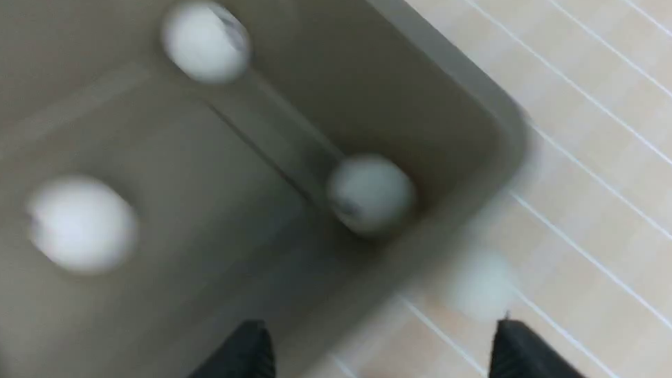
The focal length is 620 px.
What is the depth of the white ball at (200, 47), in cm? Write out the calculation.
Physical span ≈ 4.1 cm
Edges: (180, 68), (232, 15)
Span in the image = √((232 - 180)² + (68 - 15)²) = 74 px
Distance from the camera = focal length · physical span / span in the image = 620 · 4.1 / 74 = 34.4 cm
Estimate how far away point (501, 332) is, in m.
0.110
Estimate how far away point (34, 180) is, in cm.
30.7
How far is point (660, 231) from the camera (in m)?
0.385
